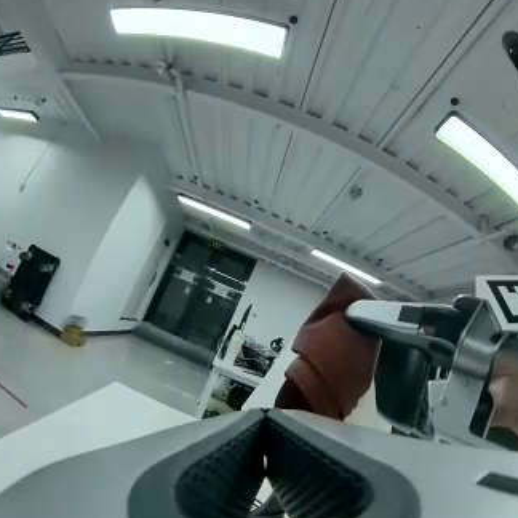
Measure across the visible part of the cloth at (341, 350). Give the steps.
Actual span ≈ 8.4 cm
Endpoints: (296, 337), (376, 361)
Apparent span = √((376 - 296)² + (361 - 337)²) = 84 px
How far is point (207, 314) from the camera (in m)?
4.252
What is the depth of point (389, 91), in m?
1.303
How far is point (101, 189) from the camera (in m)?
2.748
